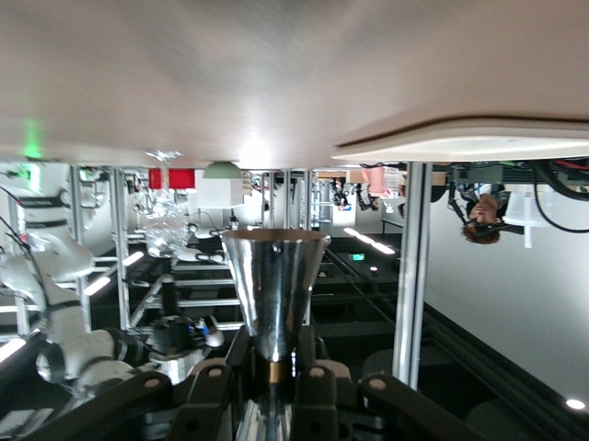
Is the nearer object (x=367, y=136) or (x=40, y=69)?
(x=40, y=69)

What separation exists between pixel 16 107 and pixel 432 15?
0.858 feet

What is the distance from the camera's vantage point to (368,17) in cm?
9.3

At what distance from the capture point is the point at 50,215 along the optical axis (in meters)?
1.089

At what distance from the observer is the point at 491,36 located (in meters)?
0.104

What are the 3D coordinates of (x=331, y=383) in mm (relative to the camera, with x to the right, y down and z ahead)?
(11, 50, 112)

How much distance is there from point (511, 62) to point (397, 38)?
5.1cm

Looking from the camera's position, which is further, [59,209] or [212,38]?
[59,209]

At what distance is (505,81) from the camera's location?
0.495 feet

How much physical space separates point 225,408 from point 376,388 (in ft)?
0.146

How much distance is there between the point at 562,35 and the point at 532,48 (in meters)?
0.010

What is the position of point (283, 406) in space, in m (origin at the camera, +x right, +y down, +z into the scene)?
(-0.005, 0.067, 0.131)

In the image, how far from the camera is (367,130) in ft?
1.028

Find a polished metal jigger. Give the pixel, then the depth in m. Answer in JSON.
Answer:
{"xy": [275, 293], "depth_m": 0.120}

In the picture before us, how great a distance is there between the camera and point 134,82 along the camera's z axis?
0.163 metres

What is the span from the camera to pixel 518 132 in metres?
0.232

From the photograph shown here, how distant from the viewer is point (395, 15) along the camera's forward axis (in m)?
0.091

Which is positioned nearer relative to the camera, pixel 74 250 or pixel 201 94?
pixel 201 94
